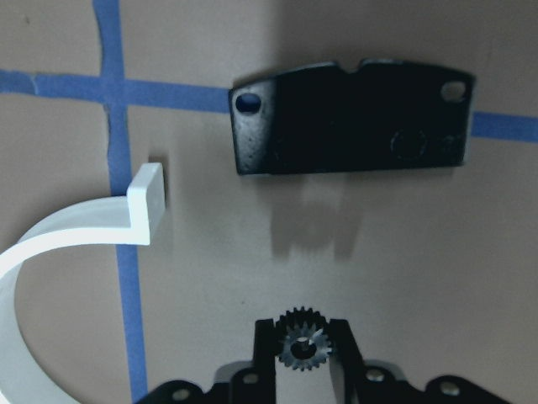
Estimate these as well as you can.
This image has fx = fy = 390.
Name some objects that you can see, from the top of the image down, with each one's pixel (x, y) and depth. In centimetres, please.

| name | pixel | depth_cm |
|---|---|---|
| black metal plate | [382, 114] | 14.4 |
| white curved plastic part | [131, 219] | 14.9 |

